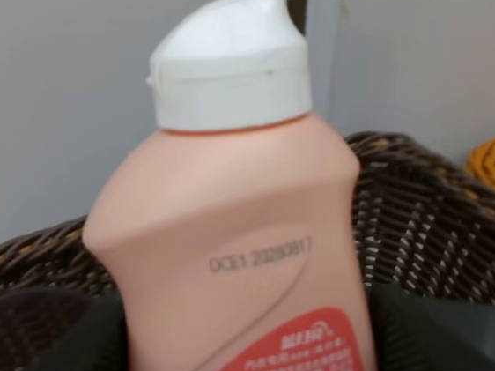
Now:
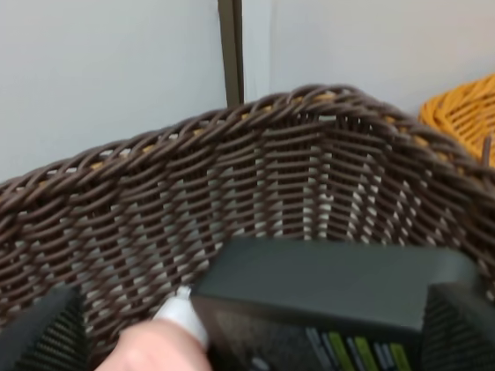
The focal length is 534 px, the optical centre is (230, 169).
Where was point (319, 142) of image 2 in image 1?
[369, 187]
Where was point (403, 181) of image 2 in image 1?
[452, 232]
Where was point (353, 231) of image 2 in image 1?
[399, 274]
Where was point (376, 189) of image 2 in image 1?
[424, 236]
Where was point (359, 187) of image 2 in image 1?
[407, 233]
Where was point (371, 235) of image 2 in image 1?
[417, 280]
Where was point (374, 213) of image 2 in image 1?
[421, 259]
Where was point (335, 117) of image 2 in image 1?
[386, 164]
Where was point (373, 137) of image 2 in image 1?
[423, 186]
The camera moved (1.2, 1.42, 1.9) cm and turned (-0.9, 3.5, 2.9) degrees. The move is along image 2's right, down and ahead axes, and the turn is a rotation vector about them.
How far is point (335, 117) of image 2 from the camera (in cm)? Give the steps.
In image 1: (386, 164)
Lens distortion: small
With the camera's turn undone = (386, 164) rotated by (0.9, -3.5, -2.9) degrees = (351, 149)
Shift in y = 149 - 117 = 32 px
Pixels from centre = 149 - 169 = -20 px
Depth = (focal length * move down - pixels from centre * move ahead) / shift = (534 * 1.42 - (-20) * 1.9) / 32 = (758.28 - (-38)) / 32 = 796.28 / 32 = 24.9 cm
